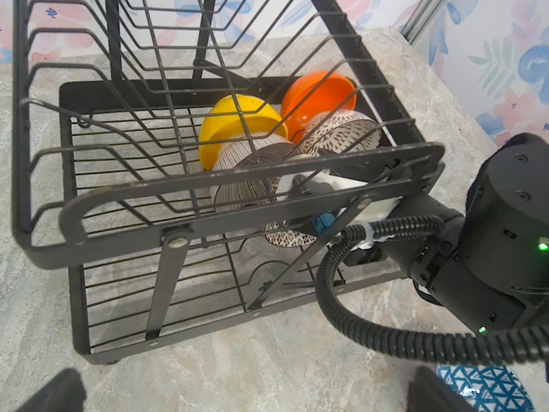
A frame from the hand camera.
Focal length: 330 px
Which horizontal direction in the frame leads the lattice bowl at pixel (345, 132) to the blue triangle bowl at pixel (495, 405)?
Right.
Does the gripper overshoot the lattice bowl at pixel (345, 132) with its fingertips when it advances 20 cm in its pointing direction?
Nope.
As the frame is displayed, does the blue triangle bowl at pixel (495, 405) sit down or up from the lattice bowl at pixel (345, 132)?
Down.
